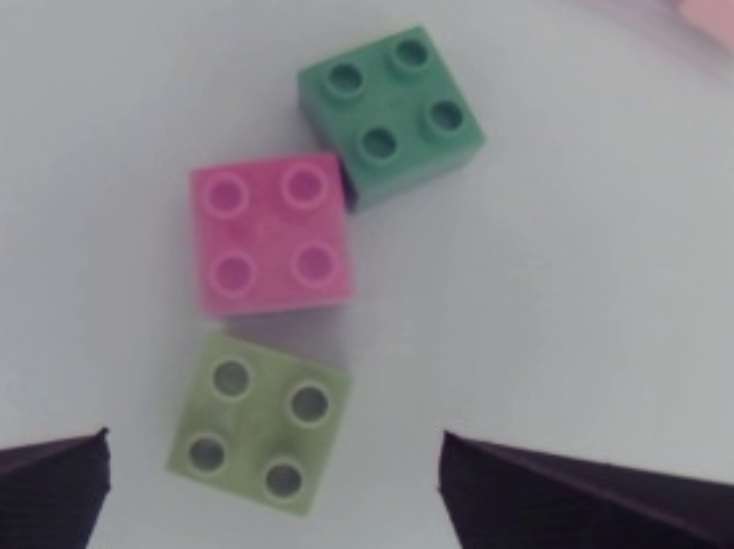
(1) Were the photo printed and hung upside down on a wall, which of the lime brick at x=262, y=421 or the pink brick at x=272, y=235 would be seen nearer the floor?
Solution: The pink brick
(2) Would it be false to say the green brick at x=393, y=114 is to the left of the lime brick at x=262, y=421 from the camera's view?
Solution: Yes
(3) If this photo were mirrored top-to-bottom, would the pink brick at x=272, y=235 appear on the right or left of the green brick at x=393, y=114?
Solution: Left
